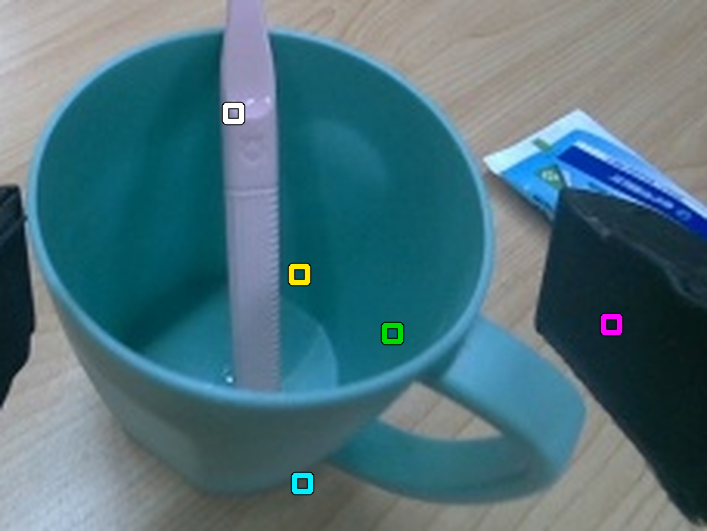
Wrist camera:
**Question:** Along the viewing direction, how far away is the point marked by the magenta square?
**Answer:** about 9.7 centimetres

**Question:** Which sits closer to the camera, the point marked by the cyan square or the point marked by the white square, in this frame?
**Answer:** the point marked by the white square

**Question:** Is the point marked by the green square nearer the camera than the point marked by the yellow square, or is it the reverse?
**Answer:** the point marked by the green square

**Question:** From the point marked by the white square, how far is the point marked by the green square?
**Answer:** about 6.9 centimetres

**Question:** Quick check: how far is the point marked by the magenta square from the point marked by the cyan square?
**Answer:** about 12.6 centimetres

